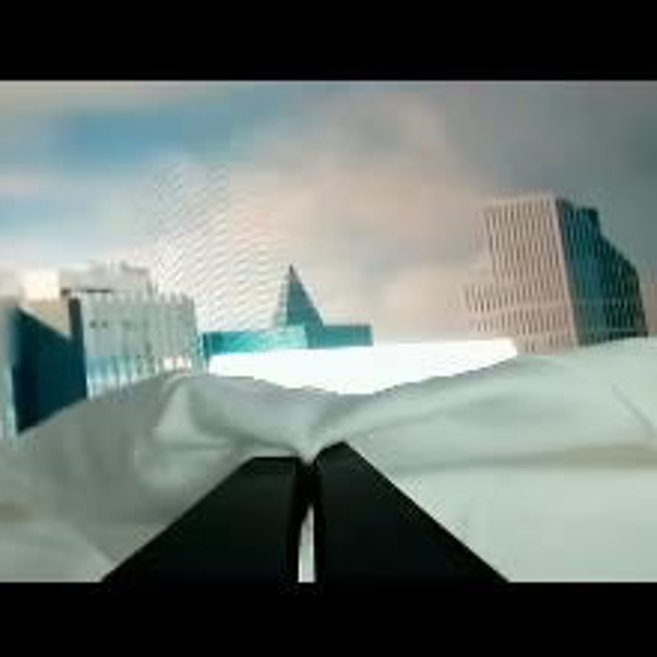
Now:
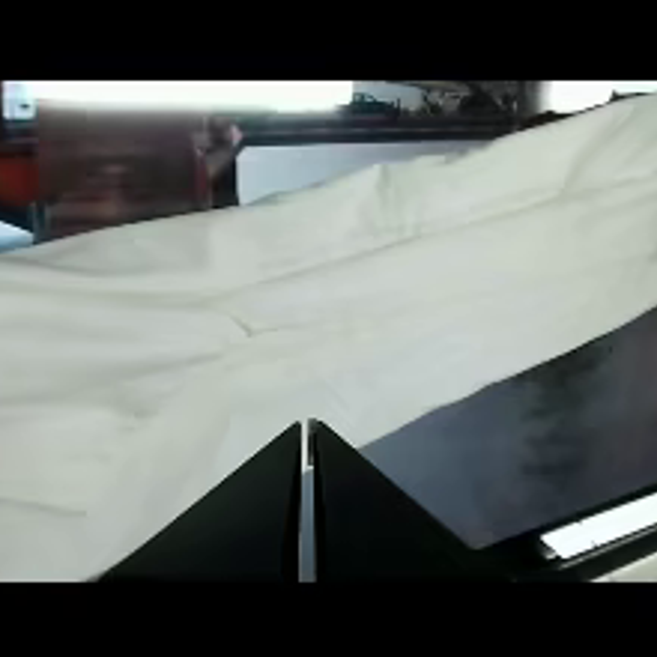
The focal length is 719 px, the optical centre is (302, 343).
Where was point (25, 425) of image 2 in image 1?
out of view
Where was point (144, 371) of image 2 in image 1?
out of view
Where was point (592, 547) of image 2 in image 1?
out of view
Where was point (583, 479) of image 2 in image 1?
out of view
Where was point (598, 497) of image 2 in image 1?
out of view
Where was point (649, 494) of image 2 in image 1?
out of view
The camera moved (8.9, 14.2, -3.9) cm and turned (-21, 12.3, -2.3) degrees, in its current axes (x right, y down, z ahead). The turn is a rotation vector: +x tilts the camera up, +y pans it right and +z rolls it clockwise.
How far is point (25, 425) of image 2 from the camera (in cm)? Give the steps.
Same point in image 1: out of view, so can't triangulate
Depth ≈ 36.5 cm
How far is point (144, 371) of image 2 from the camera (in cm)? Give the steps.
Same point in image 1: out of view, so can't triangulate
Depth ≈ 38.5 cm
